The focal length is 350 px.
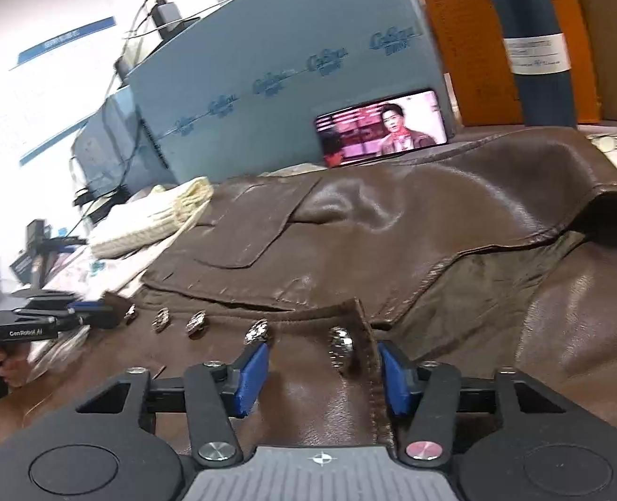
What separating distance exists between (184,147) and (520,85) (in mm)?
504

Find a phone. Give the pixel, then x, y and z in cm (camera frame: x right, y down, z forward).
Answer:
(380, 127), at (8.8, -15.2, 40.8)

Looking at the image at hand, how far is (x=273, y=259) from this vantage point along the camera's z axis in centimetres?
27.8

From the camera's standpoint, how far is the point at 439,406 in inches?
2.70

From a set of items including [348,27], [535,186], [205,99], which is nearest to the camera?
[535,186]

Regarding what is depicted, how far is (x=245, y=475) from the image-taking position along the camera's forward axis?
0.050 meters

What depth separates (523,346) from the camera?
12.6 cm

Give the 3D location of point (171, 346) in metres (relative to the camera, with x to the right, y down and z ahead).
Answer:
(-0.089, 0.061, 0.208)

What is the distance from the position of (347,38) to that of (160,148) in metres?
0.380

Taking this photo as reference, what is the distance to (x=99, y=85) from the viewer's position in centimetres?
213.7

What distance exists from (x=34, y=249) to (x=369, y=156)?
0.835 meters

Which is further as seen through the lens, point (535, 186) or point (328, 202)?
point (328, 202)

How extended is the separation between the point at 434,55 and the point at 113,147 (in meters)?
0.673

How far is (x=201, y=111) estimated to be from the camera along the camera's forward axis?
0.498m

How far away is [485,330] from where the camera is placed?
5.63 inches

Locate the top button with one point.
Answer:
(340, 350)

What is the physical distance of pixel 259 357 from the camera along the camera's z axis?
0.115 metres

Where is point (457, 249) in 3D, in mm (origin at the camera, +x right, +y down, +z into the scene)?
(88, -1, 193)

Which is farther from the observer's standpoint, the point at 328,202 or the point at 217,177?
the point at 217,177
